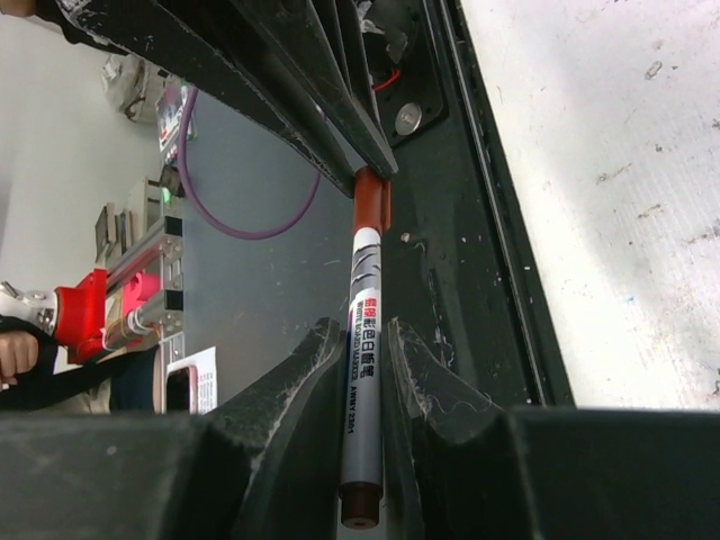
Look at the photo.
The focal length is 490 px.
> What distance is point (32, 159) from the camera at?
~230.5 centimetres
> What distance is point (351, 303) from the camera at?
~15.6 centimetres
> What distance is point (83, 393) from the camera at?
~95.3 centimetres
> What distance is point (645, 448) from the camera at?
~3.0 centimetres
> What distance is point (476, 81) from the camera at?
~39.7 centimetres
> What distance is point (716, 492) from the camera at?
~2.9 centimetres
